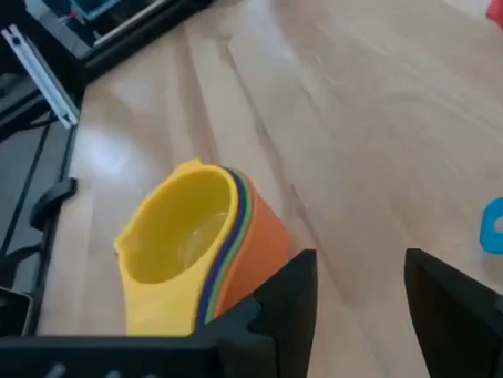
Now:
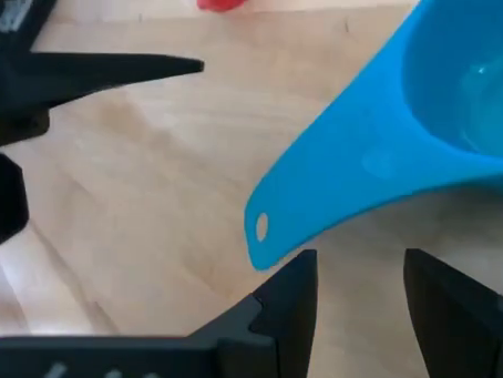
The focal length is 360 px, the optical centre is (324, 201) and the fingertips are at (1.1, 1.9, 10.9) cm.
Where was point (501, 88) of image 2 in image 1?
out of view
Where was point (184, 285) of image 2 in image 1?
[385, 219]
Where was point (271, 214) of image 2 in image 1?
out of view
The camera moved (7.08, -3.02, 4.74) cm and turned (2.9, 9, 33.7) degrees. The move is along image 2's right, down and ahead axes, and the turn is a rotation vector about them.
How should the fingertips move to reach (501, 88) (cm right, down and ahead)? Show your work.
Match in image 1: out of view, so can't triangulate
Depth ≈ 10.2 cm
Right of the camera = (x - centre x) × depth / focal length = (501 - 324) × 10.2 / 360 = 5.0 cm
Down from the camera = (y - centre y) × depth / focal length = (88 - 201) × 10.2 / 360 = -3.2 cm
From the fingertips = (right, down, depth) - fingertips = (5.0, -3.2, 10.2) - (1.1, 1.9, 10.9) = (3.9, -5.1, -0.7) cm
Would the fingertips close on that exact spot? no
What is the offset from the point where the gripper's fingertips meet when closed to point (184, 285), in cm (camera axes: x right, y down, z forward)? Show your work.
Match in image 1: (385, 219)
Lens distortion: small
Corrected for the turn = (385, 219) rotated by (-2.9, -9, -33.7) degrees = (336, 216)
Parallax in x = 336 - 184 = 152 px
Pixels from centre = 336 - 324 = 12 px
Depth = (focal length × move right - pixels from centre × move ahead) / parallax = (360 × 7.08 - 12 × 4.74) / 152 = (2548.8 - 56.88) / 152 = 2491.92 / 152 = 16.4 cm
Right of the camera = (x - centre x) × depth / focal length = (184 - 324) × 16.4 / 360 = -6.4 cm
Down from the camera = (y - centre y) × depth / focal length = (285 - 201) × 16.4 / 360 = 3.8 cm
From the fingertips = (right, down, depth) - fingertips = (-6.4, 3.8, 16.4) - (1.1, 1.9, 10.9) = (-7.5, 1.9, 5.5) cm
Would the fingertips close on that exact spot? no
